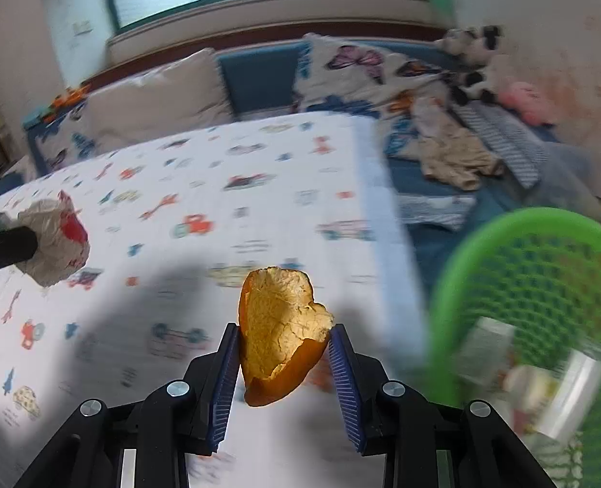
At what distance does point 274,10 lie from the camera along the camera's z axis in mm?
1333

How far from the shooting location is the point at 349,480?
12.4 cm

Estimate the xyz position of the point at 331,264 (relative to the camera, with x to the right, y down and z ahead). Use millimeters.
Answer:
(25, 16, 235)

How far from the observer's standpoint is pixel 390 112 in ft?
3.006

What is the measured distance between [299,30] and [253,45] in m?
0.226

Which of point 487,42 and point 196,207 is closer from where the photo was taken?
point 196,207

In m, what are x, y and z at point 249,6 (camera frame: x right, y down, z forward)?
(-0.269, -1.397, 1.304)

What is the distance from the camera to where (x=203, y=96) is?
3.156 feet

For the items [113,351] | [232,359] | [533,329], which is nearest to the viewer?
[232,359]

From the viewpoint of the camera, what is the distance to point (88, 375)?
17.3cm

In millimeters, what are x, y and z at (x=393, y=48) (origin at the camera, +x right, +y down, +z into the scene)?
(379, -780, 956)

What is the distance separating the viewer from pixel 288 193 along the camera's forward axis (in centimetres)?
31.0

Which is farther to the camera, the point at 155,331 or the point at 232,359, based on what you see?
the point at 155,331

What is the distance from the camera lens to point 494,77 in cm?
76.4

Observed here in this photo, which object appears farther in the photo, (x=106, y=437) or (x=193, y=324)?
(x=193, y=324)

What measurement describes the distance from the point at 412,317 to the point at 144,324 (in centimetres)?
20.4

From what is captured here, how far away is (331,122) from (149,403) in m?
0.448

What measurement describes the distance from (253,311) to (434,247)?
0.594 m

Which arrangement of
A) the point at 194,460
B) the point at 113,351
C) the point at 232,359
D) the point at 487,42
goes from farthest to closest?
1. the point at 487,42
2. the point at 113,351
3. the point at 194,460
4. the point at 232,359

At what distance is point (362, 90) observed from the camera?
929 millimetres

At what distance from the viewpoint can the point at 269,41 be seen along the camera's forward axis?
1152 mm

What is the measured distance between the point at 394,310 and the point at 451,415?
0.132 metres

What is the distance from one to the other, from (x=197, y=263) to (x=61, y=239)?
13.5cm
